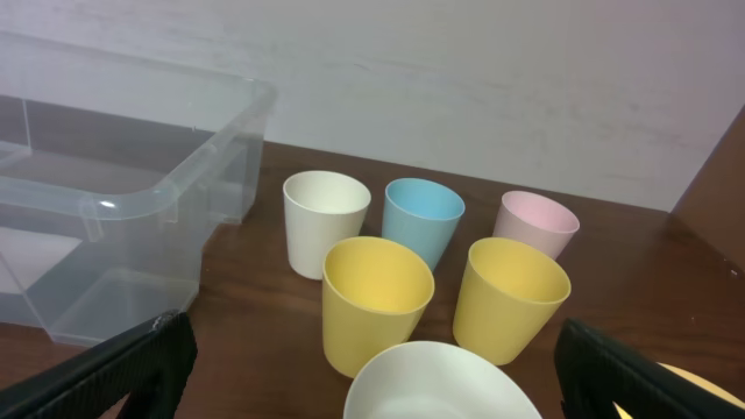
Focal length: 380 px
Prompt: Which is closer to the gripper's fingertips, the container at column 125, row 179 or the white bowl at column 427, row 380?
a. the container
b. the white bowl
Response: b

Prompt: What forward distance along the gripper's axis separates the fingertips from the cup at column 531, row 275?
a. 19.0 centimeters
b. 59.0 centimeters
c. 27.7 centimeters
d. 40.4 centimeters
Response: a

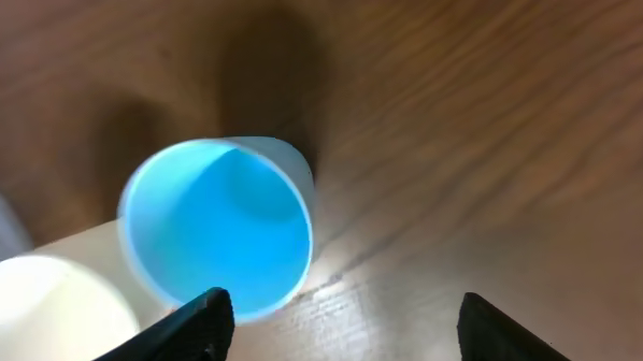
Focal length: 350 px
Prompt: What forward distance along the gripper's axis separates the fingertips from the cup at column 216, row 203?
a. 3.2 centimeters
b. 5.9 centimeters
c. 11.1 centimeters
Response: c

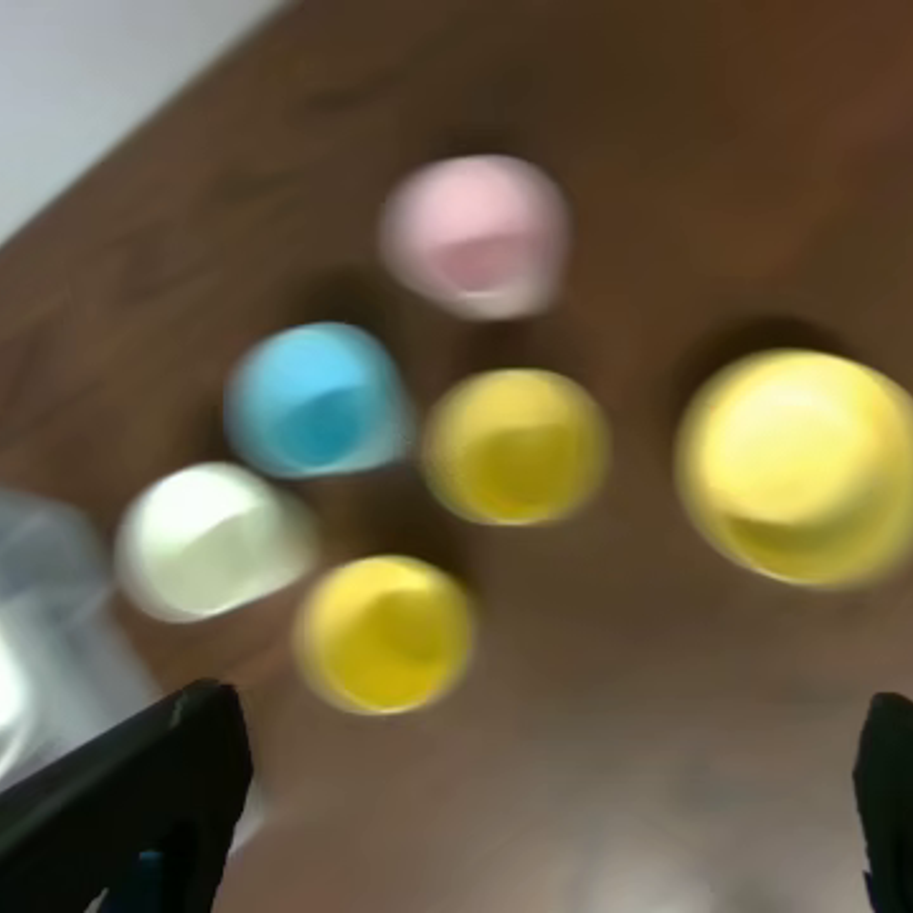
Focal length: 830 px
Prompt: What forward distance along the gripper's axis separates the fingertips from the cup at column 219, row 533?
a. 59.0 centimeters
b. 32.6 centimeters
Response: b

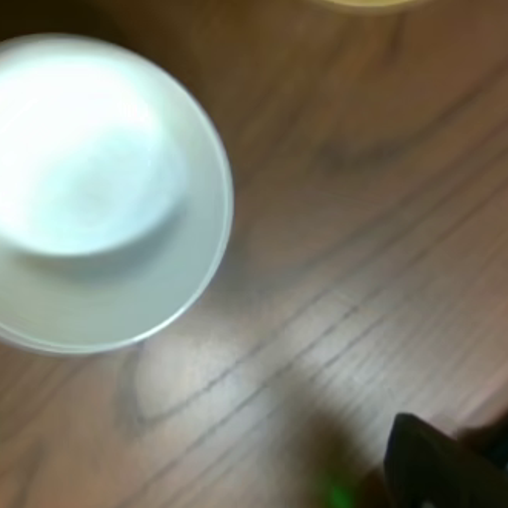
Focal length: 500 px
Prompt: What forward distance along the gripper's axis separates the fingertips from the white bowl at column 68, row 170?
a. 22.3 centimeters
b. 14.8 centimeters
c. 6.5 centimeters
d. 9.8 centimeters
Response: b

